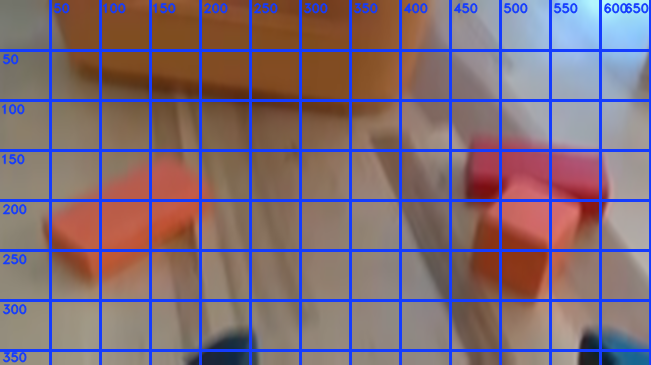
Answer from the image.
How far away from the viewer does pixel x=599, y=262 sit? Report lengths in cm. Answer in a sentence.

The camera's distance to pixel x=599, y=262 comes out to 31.7cm.

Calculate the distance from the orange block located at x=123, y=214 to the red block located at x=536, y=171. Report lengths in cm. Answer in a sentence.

The orange block located at x=123, y=214 and the red block located at x=536, y=171 sit about 17.3cm from each other.

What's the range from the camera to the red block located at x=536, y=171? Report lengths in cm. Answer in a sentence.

The red block located at x=536, y=171 has a depth from the camera of 33.6cm.

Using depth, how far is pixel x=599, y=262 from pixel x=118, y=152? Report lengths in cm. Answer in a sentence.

The estimated distance from pixel x=118, y=152 to pixel x=599, y=262 is 21.7cm.

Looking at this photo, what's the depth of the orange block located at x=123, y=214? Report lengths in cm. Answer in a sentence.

The range from the camera to the orange block located at x=123, y=214 is 30.6cm.

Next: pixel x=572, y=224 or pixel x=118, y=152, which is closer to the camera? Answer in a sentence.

Of the two, pixel x=572, y=224 and pixel x=118, y=152, the one nearest the camera is pixel x=572, y=224.

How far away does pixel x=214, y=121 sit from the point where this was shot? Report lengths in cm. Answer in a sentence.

From where the picture was taken, pixel x=214, y=121 is about 38.7cm away.

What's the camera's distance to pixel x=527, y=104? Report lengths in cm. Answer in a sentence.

Measured from the camera, pixel x=527, y=104 is 41.2cm away.

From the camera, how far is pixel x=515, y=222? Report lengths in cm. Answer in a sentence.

From the viewpoint of this photo, pixel x=515, y=222 is 28.9cm away.

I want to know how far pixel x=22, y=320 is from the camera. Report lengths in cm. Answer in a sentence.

The depth of pixel x=22, y=320 is 28.1cm.

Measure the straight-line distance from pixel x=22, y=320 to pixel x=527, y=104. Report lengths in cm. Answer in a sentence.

The estimated distance from pixel x=527, y=104 to pixel x=22, y=320 is 26.8cm.

